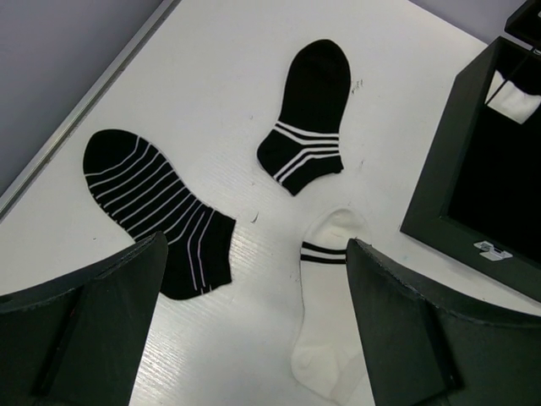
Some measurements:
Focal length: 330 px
Operator: I'd like the distance from the camera to point <177, 37>. Answer in cm. No need to be exact. Tell me briefly.
Robot: I'd say 41 cm.
Operator: depth of point <305, 308>
Answer in cm. No need to be exact. Tell me briefly.
Robot: About 34 cm.
Operator: Now determine: point <458, 238> or point <417, 348>, which is farther from the camera? Tell me briefly.
Robot: The more distant is point <458, 238>.
